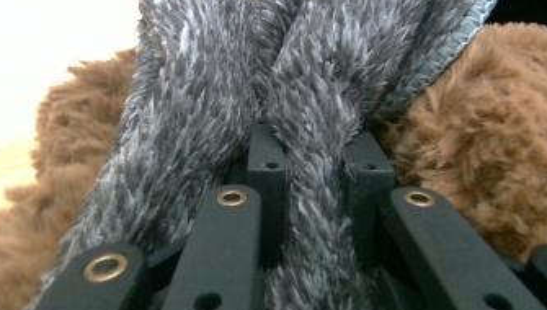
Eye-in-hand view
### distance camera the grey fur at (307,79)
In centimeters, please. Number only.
9.3

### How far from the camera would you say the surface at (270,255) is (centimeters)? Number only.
8.5

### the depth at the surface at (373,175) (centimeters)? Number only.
8.1

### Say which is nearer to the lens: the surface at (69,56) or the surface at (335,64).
surface at (335,64)

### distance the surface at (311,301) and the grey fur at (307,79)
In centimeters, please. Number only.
5.4

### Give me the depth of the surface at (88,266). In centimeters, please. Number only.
6.2

